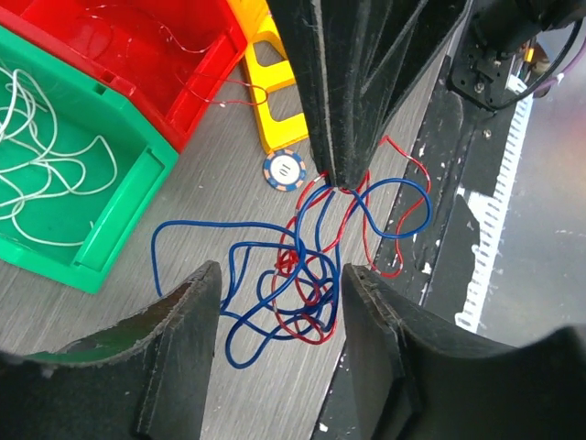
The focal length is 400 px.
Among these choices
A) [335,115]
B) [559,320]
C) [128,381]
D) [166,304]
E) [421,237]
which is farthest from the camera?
[559,320]

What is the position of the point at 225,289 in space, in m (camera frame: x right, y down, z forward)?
(-0.056, 0.058, 0.330)

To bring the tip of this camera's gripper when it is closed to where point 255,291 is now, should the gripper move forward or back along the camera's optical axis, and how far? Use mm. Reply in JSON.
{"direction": "forward", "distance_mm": 187}

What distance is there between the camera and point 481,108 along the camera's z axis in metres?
0.456

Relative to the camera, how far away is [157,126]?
0.935ft

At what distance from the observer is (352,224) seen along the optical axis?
378 mm

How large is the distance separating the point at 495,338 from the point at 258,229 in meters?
0.265

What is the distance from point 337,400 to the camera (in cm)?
33.8

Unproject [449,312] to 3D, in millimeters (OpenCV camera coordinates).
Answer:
(152, 90, 384)

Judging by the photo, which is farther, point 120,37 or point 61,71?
point 120,37

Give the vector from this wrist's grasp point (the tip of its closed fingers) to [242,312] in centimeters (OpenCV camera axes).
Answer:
(-4.0, 5.8, 18.0)

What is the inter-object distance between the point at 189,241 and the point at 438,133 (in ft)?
0.943

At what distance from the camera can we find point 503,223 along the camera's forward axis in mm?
431

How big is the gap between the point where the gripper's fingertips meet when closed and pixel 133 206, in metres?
0.179

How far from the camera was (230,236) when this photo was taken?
34.0 centimetres

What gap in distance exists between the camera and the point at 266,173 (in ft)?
1.177

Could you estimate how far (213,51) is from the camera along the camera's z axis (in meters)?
0.321

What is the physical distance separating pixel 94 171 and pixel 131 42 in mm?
123

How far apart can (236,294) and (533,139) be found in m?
0.399

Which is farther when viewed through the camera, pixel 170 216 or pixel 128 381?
pixel 170 216

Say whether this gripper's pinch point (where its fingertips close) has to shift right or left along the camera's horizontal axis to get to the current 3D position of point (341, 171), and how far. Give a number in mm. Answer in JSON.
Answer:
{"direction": "right", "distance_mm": 20}

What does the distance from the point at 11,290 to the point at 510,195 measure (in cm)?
48.2

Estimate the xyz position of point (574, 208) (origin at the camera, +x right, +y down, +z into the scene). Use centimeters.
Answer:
(33.7, -1.4, 46.9)

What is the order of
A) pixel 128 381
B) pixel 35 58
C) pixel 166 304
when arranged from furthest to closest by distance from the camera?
pixel 35 58
pixel 166 304
pixel 128 381

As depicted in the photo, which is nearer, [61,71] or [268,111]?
[61,71]

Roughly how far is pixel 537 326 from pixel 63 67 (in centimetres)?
48.5

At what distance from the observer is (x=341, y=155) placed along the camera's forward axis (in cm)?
14.0
